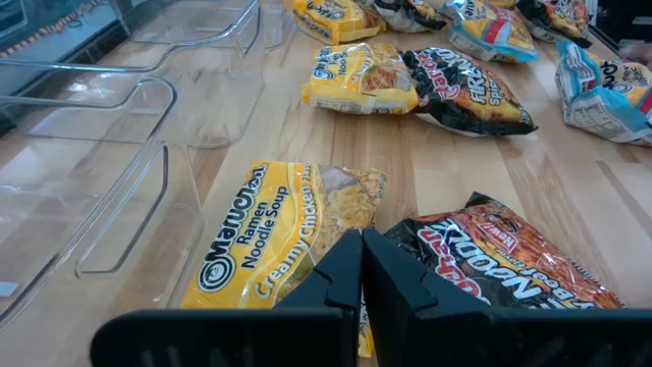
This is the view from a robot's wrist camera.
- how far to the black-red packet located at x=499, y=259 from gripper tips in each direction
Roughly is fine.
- For the tool tip to get to the black-red packet located at x=499, y=259, move it 92 millimetres right, 53 millimetres down and 74 millimetres forward.
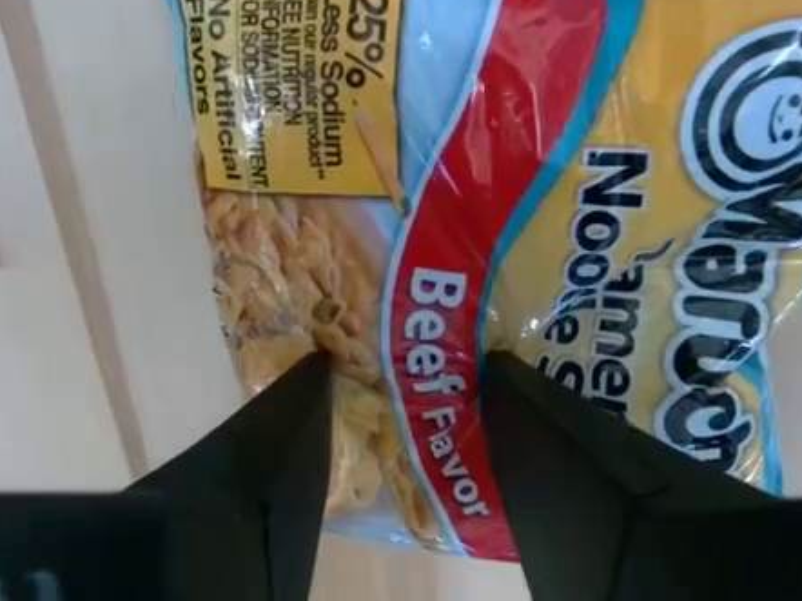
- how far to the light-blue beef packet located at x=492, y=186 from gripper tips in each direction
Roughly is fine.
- For the tool tip to get to the light-blue beef packet located at x=492, y=186, move it 9 millimetres right, 38 millimetres up and 8 millimetres back.
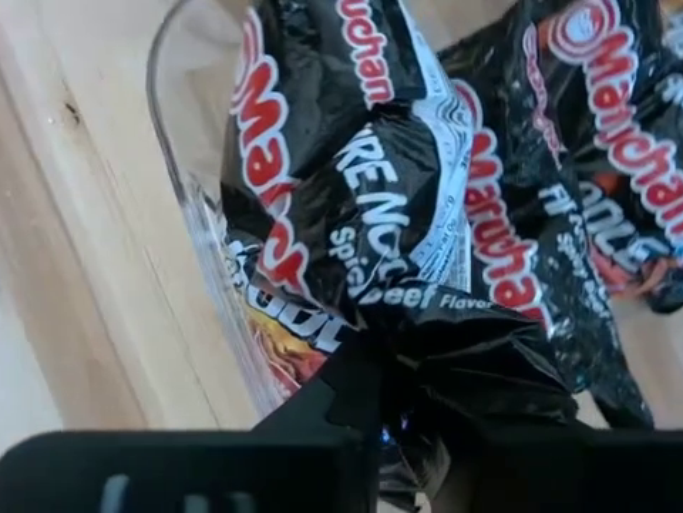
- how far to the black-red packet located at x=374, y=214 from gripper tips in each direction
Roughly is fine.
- For the tool tip to get to the black-red packet located at x=374, y=214, move it 7 millimetres left, 32 millimetres up and 7 millimetres back.
